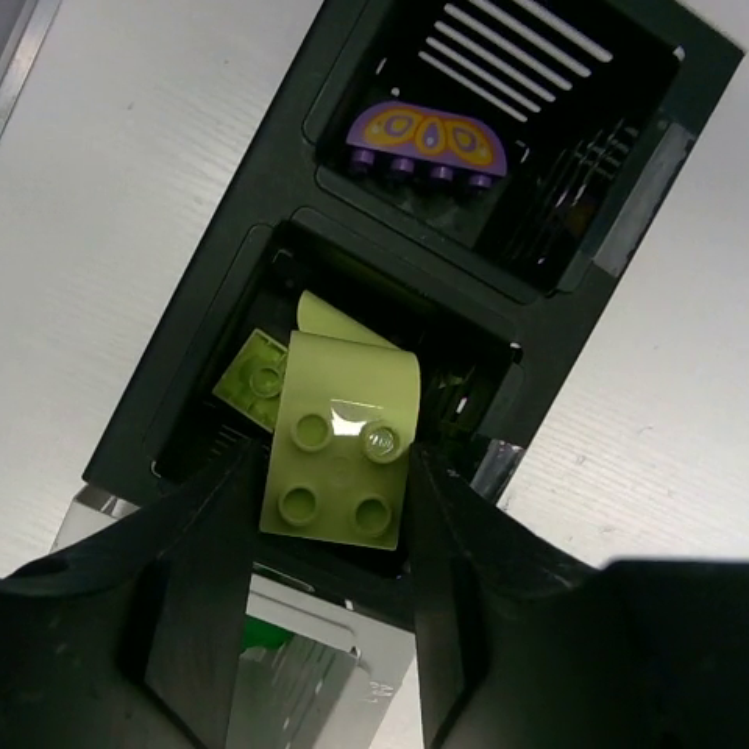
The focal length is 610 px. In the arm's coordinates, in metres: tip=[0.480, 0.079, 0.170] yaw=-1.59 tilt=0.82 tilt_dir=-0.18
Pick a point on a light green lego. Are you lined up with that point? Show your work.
Light green lego: pixel (336, 482)
Spot straight below the gripper: (329, 453)
Offset right in the picture ≈ 0.000 m
Offset up in the picture ≈ -0.004 m
Picture right, in the arm's axes = (cos(yaw), sin(yaw)) = (cos(-1.59), sin(-1.59)) = (-0.019, -1.000)
Picture up, in the arm's axes = (-sin(yaw), cos(yaw)) = (1.000, -0.019)
Move = offset right × picture right + offset up × picture up = 0.000 × (-0.019, -1.000) + (-0.004) × (1.000, -0.019) = (-0.004, 0.000) m
Target = tip + move = (0.480, 0.079) + (-0.004, 0.000) = (0.476, 0.079) m
Distance to move = √((-0.004)² + 0.000²) = 0.004 m
Lined up (within 0.02 m)? 0.004 < 0.02, so yes
